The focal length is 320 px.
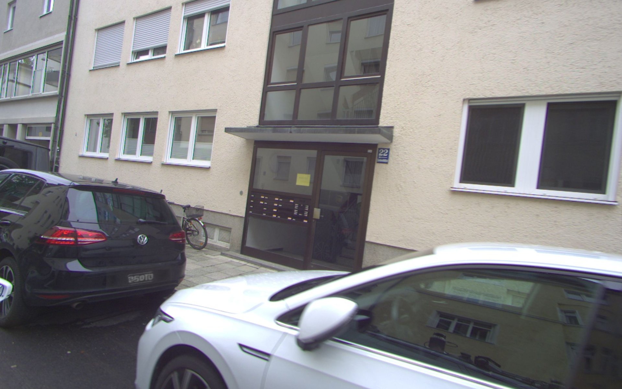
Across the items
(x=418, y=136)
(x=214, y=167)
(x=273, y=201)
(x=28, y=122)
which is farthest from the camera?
(x=28, y=122)

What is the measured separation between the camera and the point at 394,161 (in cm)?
527

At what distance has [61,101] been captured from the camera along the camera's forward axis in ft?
37.6

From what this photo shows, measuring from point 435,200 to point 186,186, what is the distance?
581cm

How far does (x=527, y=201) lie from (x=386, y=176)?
6.53 ft

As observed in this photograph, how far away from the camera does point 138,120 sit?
10.2m

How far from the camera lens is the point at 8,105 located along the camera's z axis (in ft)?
46.8

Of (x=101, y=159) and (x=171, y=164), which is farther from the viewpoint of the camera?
(x=101, y=159)

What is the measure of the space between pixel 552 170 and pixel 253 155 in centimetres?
518

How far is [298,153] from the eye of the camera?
289 inches

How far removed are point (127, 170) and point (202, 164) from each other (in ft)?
10.1

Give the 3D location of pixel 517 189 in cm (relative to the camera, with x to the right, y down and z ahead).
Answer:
(288, -18, 449)

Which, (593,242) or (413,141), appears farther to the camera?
(413,141)

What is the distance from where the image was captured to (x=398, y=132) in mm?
5247

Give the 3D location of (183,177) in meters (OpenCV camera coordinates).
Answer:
(-3.21, -0.62, 7.95)

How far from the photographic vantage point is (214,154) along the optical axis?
7437mm

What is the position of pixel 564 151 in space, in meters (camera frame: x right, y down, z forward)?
(3.37, -0.67, 4.27)

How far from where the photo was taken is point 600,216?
393cm

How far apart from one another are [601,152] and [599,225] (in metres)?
0.88

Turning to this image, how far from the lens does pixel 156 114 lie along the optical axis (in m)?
8.85

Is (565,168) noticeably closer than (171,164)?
Yes

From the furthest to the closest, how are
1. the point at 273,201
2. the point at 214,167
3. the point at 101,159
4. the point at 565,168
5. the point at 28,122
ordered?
the point at 28,122 > the point at 101,159 > the point at 214,167 > the point at 273,201 > the point at 565,168

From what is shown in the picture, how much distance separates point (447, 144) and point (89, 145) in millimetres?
11376
